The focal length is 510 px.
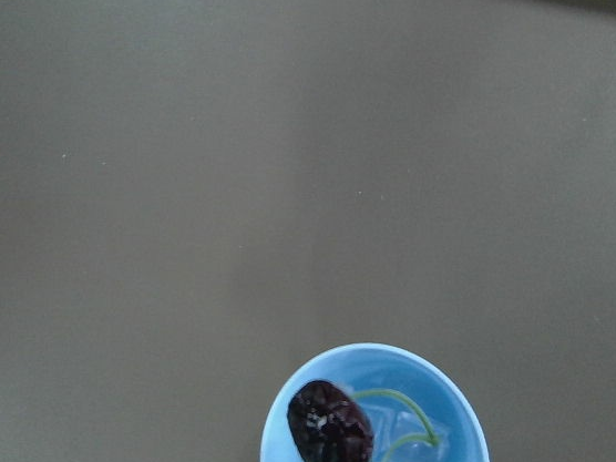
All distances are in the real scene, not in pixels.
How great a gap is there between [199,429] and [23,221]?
18.6cm

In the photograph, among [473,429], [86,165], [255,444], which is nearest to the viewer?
[473,429]

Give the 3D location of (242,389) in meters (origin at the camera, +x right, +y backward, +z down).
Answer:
(-0.035, -0.273, 0.085)

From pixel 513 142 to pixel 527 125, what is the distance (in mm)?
11

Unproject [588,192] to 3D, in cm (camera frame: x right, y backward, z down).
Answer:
(13.6, -24.5, -1.9)

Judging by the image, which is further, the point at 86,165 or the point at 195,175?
the point at 86,165

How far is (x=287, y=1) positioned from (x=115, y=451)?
28.5cm

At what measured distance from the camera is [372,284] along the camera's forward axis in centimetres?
26.5

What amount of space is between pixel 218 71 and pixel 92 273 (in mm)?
148

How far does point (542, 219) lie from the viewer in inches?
9.77

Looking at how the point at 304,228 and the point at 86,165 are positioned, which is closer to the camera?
the point at 304,228

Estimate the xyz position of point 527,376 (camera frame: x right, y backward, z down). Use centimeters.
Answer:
(10.2, -23.4, 6.7)

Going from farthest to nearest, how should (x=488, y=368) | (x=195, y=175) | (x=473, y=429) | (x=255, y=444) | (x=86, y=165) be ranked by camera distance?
(x=86, y=165) → (x=195, y=175) → (x=255, y=444) → (x=488, y=368) → (x=473, y=429)

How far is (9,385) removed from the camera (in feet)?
1.042

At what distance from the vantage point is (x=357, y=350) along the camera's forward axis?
0.206 meters

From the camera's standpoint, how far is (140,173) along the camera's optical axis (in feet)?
1.068

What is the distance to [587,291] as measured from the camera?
0.235 m

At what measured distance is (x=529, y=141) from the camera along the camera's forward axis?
0.850ft

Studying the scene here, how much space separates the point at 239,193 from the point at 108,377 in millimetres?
132

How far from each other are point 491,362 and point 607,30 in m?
0.179

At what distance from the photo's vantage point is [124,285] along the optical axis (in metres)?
0.310

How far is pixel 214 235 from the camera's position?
30.0cm

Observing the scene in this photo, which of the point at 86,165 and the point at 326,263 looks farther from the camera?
the point at 86,165
